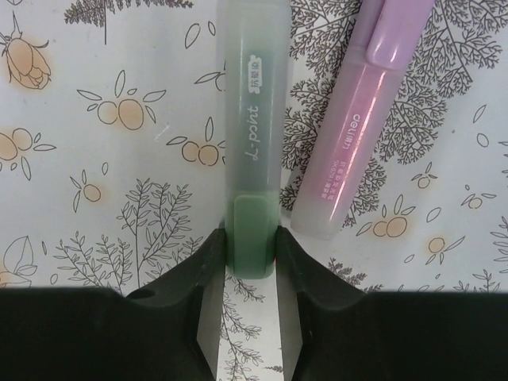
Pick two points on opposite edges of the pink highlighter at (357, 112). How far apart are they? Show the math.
Physical size ≈ 2.2 cm
Edges: (330, 101), (383, 123)
Apparent size = √((383 − 330)² + (123 − 101)²) = 57 px
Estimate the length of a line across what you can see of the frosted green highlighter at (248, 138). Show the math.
Physical size ≈ 2.1 cm
Edges: (226, 138), (281, 139)
Apparent size = √((281 − 226)² + (139 − 138)²) = 55 px
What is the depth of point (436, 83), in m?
0.127
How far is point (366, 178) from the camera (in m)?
0.142
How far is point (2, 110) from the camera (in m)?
0.132
